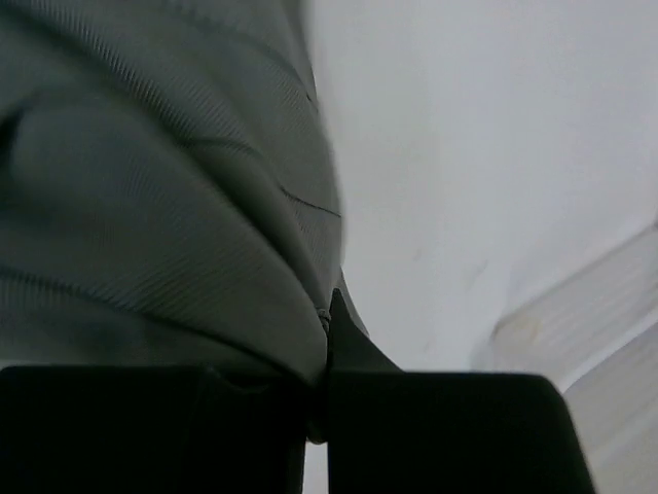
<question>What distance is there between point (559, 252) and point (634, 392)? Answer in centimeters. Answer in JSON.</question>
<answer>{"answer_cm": 29.1}</answer>
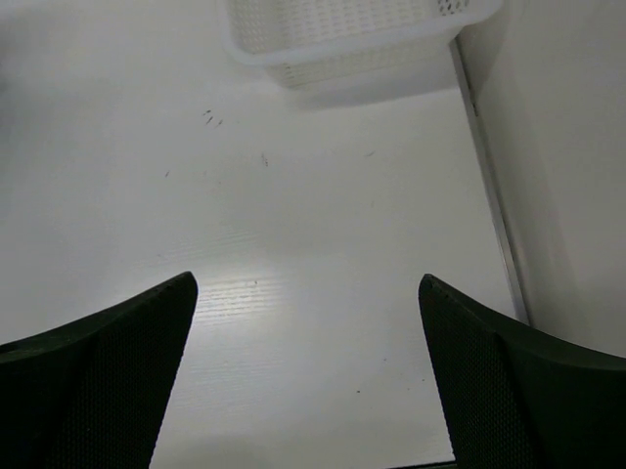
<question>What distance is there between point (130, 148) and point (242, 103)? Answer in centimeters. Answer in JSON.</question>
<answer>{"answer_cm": 14.7}</answer>
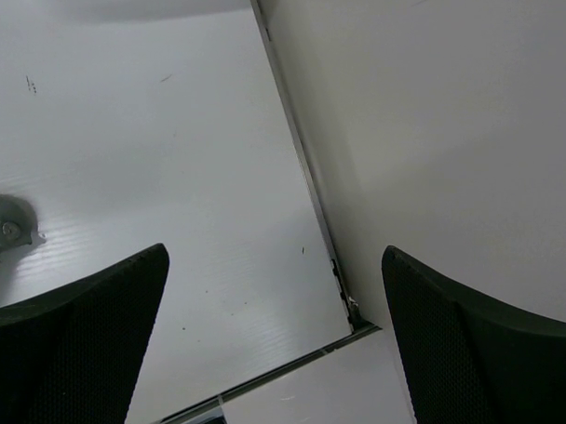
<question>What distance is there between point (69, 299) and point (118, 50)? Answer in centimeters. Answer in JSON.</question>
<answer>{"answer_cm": 34.4}</answer>
